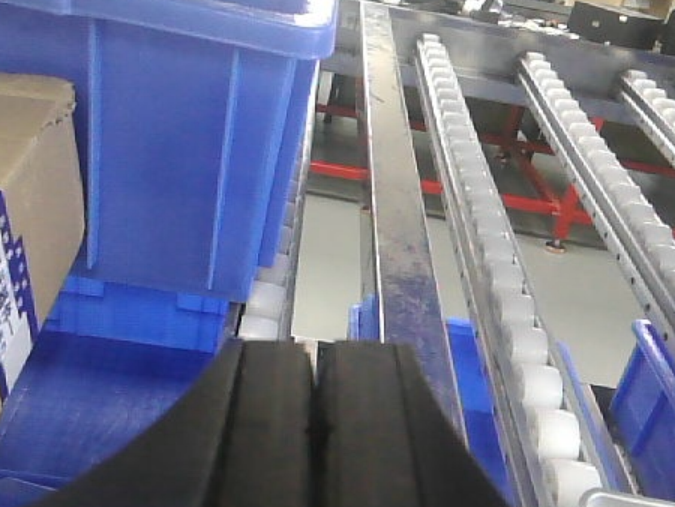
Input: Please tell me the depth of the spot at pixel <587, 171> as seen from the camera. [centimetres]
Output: 77.5cm.
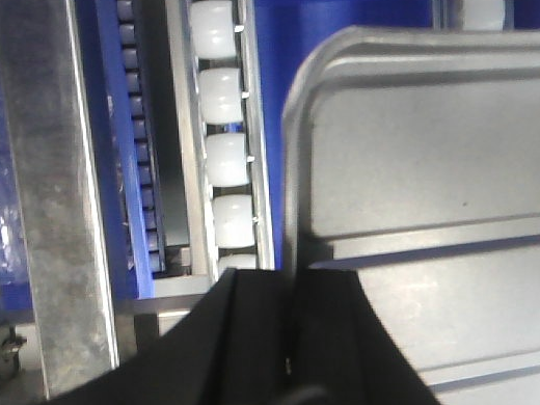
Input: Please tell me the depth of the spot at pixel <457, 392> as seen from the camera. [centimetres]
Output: 15.1cm.
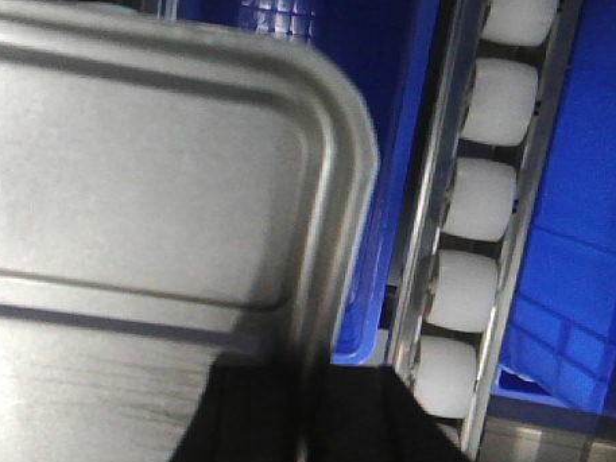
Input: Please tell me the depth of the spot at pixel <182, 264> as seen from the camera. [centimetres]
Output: 12.1cm.
